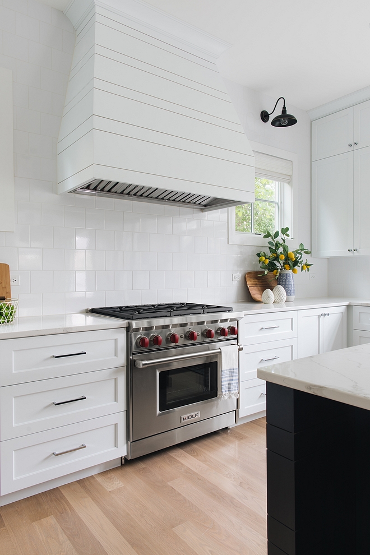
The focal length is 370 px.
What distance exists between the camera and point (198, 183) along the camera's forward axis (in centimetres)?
253

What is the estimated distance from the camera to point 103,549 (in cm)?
152

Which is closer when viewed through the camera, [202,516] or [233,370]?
[202,516]

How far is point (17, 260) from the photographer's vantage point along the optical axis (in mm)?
2311

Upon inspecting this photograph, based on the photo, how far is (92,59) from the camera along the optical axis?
212 centimetres

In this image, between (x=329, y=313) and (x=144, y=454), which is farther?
(x=329, y=313)

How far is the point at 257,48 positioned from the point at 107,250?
201 cm

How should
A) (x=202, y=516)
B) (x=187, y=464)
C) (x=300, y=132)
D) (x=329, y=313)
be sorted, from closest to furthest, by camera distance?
1. (x=202, y=516)
2. (x=187, y=464)
3. (x=329, y=313)
4. (x=300, y=132)

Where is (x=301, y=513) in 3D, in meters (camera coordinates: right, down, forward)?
(0.31, 0.62, 0.97)

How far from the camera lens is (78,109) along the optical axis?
2.23 m

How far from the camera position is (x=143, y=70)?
7.56 ft

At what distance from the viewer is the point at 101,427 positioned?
205 cm

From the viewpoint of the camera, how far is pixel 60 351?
6.24 ft

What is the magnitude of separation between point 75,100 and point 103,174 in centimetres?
62

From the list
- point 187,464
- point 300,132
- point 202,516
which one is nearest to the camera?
point 202,516

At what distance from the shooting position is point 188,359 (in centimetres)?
236

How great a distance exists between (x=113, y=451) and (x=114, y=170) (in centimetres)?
160

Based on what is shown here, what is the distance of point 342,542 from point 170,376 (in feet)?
4.46

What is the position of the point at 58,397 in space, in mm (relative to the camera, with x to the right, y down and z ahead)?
(-653, 618, 1910)

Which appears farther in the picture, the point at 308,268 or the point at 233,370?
the point at 308,268

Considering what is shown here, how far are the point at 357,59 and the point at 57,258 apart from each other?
297 centimetres

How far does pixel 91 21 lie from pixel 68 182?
968mm

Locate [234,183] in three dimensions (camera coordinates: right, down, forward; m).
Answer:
(0.37, -0.70, 2.75)
